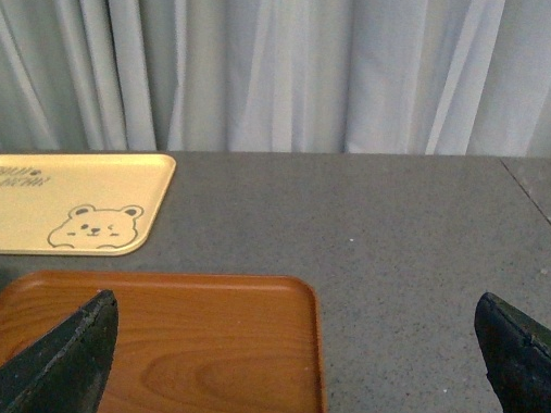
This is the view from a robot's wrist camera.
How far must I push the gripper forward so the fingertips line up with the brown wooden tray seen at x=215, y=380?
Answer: 15.7 cm from the fingertips.
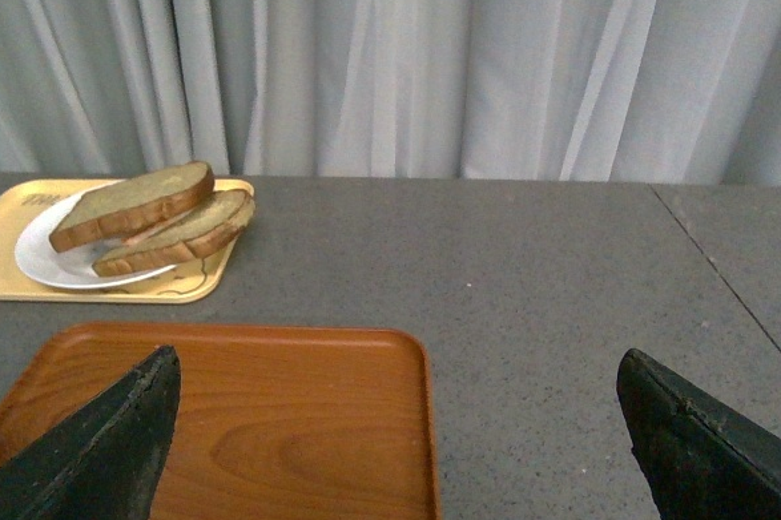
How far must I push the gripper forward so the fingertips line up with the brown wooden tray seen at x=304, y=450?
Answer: 16.1 cm from the fingertips.
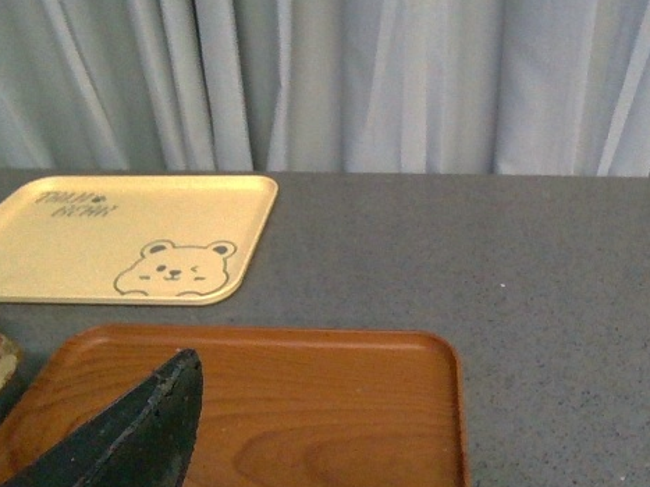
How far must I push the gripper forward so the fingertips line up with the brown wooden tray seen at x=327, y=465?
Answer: 15.8 cm from the fingertips.
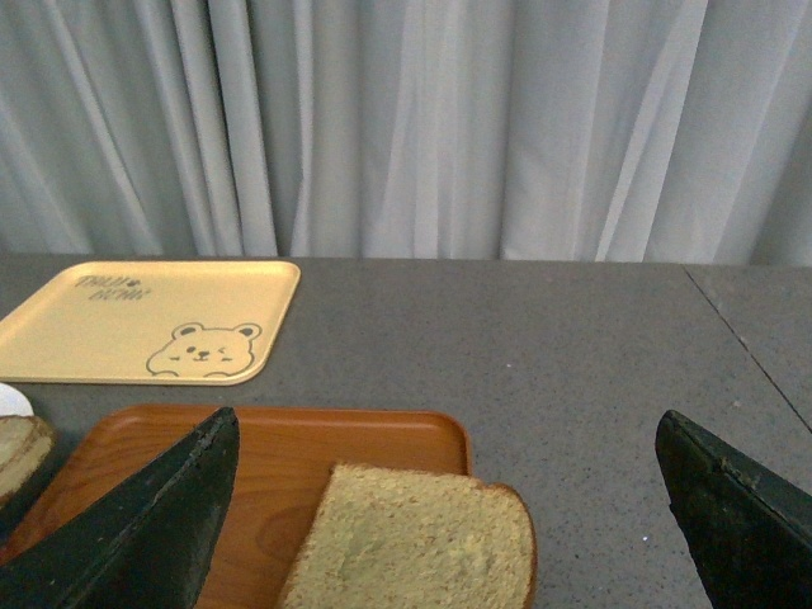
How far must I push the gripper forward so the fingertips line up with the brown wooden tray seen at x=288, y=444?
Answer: 22.7 cm from the fingertips.
